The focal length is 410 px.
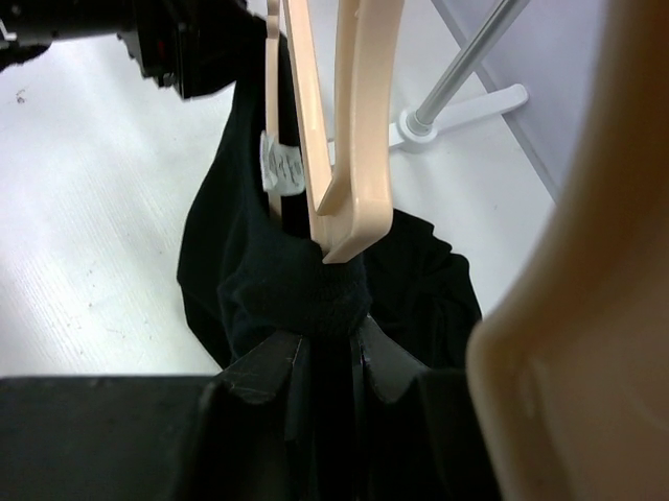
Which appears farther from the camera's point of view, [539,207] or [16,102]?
[539,207]

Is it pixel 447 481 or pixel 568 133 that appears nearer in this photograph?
pixel 447 481

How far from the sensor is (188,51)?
223mm

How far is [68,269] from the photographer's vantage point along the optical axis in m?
0.434

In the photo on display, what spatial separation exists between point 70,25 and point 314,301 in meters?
0.205

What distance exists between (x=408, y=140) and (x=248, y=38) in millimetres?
329

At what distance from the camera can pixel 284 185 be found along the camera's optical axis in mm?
162

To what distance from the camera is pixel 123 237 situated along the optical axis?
45.3 centimetres

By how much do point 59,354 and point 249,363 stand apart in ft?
1.413

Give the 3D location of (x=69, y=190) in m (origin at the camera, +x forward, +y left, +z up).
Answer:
(0.450, 0.288, 0.065)

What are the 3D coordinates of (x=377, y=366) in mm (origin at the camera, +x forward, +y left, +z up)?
(83, -9, -24)

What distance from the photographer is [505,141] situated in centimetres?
59.3

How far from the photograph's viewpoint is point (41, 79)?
46.6 cm

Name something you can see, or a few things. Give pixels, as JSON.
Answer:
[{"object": "hanger", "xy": [355, 125]}]

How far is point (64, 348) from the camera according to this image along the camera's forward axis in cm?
41.9

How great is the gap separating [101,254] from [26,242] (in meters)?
0.075

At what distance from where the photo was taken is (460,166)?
56.7 centimetres

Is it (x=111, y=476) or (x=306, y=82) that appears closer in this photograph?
(x=111, y=476)
